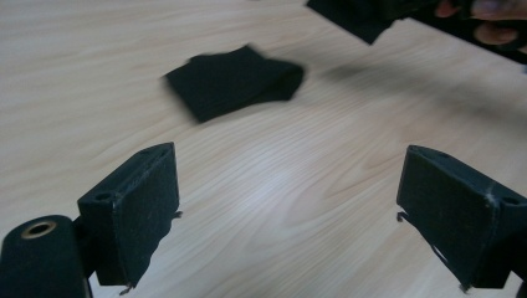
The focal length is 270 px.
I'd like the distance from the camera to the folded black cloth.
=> 0.253 m
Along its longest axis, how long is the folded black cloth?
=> 0.113 m
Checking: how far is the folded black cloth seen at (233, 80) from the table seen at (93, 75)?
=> 0.137 m
